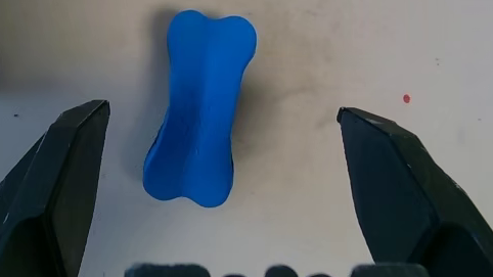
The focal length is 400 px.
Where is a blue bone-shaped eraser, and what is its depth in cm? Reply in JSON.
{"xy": [199, 107], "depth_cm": 15.0}
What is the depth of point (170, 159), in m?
0.150
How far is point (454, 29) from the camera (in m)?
0.172
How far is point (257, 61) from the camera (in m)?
0.167
